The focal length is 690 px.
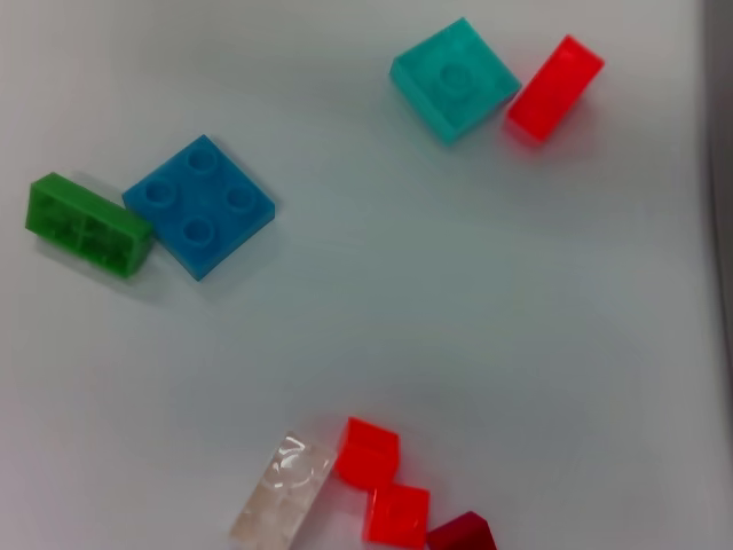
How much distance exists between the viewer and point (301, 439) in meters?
0.189

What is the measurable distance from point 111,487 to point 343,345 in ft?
0.238

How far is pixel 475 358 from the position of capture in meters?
0.213

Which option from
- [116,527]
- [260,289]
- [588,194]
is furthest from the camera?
[588,194]

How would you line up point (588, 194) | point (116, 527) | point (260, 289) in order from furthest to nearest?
point (588, 194)
point (260, 289)
point (116, 527)

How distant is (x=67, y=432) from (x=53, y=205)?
0.061m

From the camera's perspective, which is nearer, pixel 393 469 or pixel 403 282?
pixel 393 469

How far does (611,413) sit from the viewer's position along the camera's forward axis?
0.706 feet

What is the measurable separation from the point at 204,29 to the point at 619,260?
0.519 feet

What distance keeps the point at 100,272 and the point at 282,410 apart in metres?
0.066

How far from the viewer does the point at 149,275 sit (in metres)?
0.203

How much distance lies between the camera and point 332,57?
238 mm

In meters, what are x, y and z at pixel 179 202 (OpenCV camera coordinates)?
(-0.056, -0.022, 0.201)

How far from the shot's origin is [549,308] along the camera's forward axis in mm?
223

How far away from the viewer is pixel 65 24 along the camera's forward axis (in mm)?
224

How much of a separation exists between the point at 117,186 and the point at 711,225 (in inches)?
7.62

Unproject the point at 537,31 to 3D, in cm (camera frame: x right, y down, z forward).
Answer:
(6.1, -9.1, 25.8)

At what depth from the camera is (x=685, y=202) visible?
244 millimetres

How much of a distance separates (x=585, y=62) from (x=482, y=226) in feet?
0.204

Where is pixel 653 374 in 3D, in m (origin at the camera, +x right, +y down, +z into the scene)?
(0.089, 0.030, 0.222)

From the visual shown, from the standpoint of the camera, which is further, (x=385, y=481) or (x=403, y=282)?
(x=403, y=282)

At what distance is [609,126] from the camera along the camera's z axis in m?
0.250
